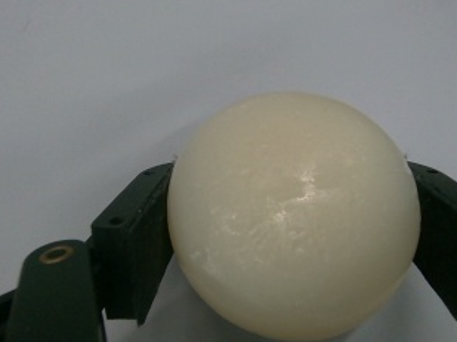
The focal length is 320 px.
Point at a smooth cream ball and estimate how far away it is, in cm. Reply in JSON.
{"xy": [295, 212], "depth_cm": 6.3}
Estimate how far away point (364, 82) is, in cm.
14.0
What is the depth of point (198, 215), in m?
0.064
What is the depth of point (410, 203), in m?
0.069
